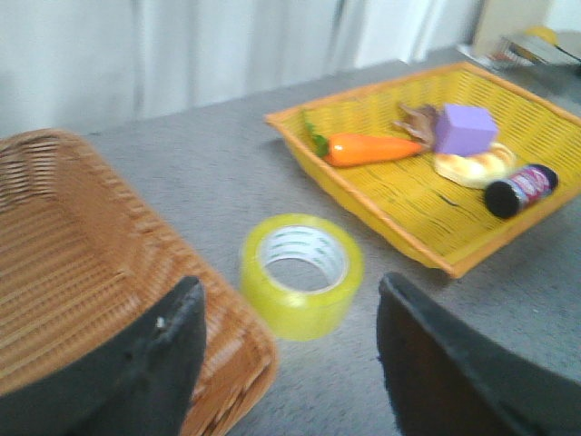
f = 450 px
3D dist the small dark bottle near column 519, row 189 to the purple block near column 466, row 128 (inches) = 4.1
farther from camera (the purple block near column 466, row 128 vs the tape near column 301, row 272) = purple block
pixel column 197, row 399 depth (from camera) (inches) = 13.0
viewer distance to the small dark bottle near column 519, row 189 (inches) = 20.6
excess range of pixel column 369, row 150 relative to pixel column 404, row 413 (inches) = 18.0
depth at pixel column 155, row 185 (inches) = 19.9
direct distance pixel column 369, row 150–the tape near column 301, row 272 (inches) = 7.4
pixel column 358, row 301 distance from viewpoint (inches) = 17.3
